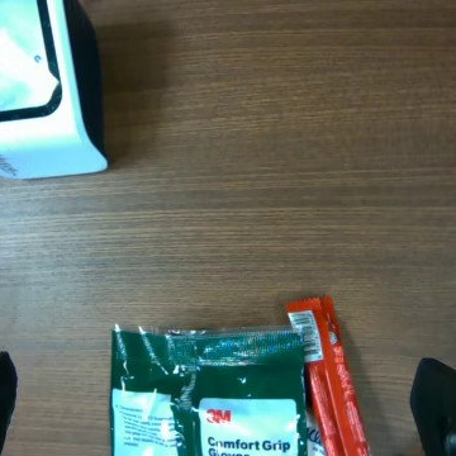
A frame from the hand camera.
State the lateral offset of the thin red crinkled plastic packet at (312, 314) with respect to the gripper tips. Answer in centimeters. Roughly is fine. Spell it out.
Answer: Right: six centimetres
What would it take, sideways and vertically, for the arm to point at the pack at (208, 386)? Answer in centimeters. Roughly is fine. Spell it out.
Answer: Left: zero centimetres, down: thirteen centimetres
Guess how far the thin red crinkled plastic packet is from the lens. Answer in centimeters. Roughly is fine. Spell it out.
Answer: Twenty-seven centimetres
